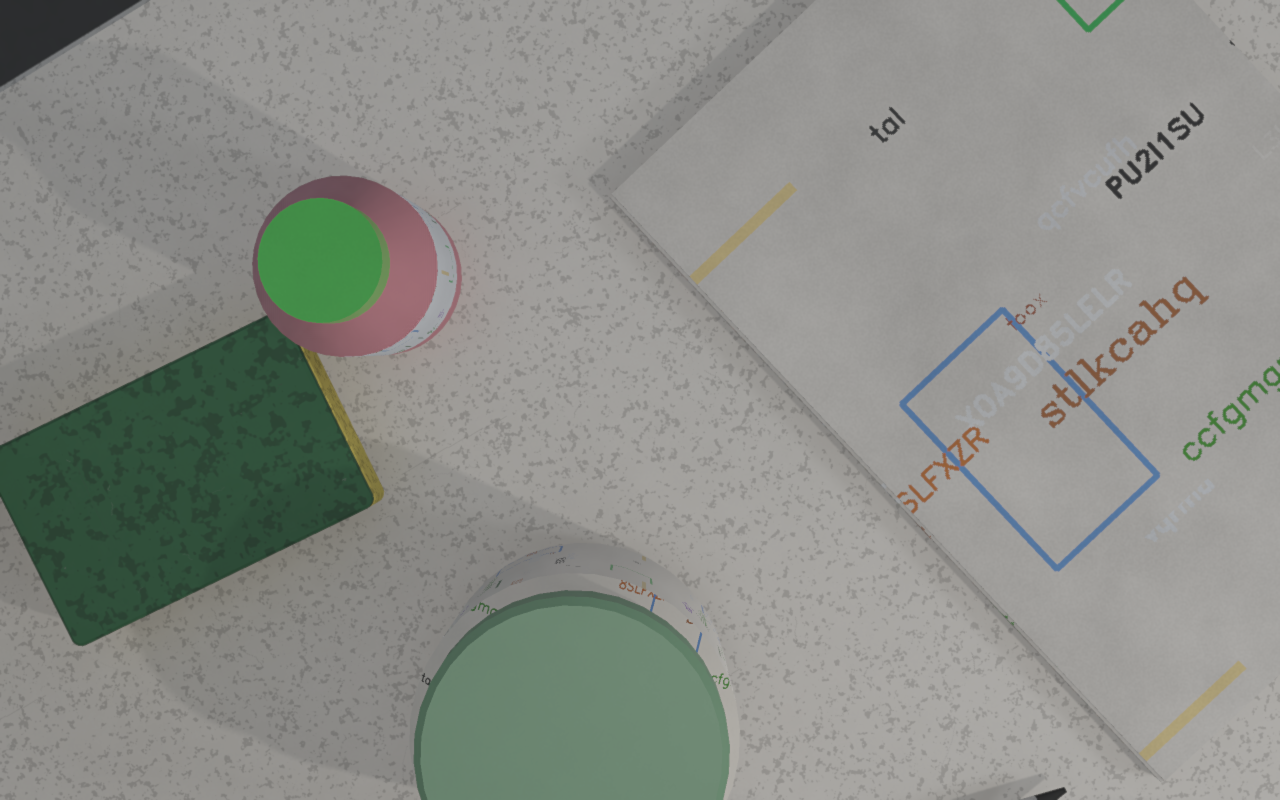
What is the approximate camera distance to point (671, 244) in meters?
0.519

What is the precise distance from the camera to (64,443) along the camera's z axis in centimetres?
50.3

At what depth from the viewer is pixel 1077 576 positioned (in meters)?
0.522

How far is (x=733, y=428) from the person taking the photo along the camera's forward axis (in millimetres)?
530

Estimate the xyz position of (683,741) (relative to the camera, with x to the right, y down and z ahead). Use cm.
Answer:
(1.1, 8.4, 43.7)

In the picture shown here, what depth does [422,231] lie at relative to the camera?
17.92 inches

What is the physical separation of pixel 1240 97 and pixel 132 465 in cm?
33.8

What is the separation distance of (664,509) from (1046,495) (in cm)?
11.3

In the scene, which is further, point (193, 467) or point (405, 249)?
point (193, 467)

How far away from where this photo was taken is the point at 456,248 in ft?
1.734

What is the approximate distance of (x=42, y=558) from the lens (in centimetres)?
50.4

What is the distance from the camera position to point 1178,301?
0.519m

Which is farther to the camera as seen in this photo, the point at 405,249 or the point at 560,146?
the point at 560,146

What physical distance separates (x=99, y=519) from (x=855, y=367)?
22.2 cm

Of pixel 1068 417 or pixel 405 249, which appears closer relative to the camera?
pixel 405 249

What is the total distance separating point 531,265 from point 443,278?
53 millimetres

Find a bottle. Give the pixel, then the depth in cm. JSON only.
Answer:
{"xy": [355, 269], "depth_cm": 42.5}

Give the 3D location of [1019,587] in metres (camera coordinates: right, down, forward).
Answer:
(0.112, 0.055, 0.522)
